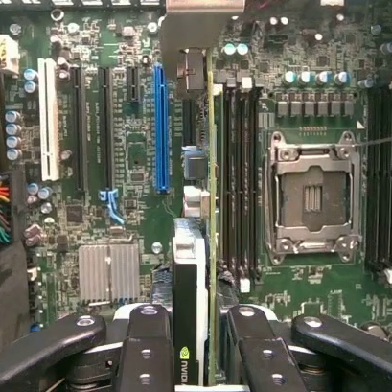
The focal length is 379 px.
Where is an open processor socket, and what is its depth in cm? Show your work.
Pixel: (312, 196)
Edge pixels: (311, 144), (312, 253)
Size in pixels = sqrt((312 - 311)**2 + (253 - 144)**2) = 109 px
True size ~ 8.4 cm
Depth = focal length * true size / size in pixels = 379 * 8.4 / 109 = 29.2 cm
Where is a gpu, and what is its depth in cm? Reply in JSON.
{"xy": [190, 282], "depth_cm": 12.4}
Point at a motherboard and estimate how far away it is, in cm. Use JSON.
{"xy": [116, 210], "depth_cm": 28.4}
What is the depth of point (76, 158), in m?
0.279
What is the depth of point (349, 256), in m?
0.296
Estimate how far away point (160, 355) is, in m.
0.083
